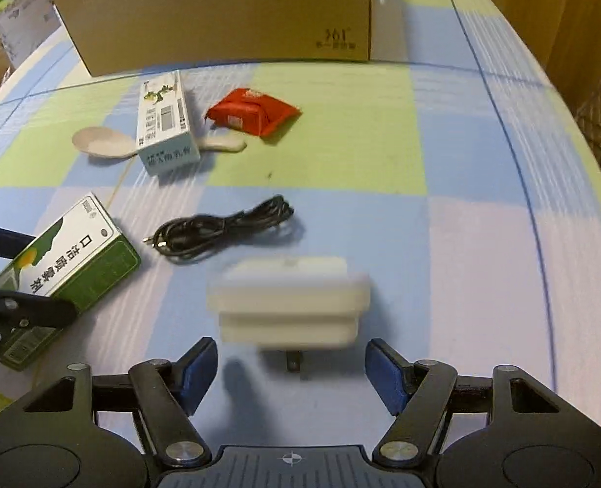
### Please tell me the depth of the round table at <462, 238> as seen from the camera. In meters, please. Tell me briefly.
About 0.205 m from the camera.

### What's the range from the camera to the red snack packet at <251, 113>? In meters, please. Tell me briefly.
Around 0.257 m.

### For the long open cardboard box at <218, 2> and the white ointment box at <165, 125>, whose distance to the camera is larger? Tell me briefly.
The long open cardboard box, I'd say.

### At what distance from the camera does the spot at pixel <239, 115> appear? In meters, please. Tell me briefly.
Somewhere near 0.262 m.

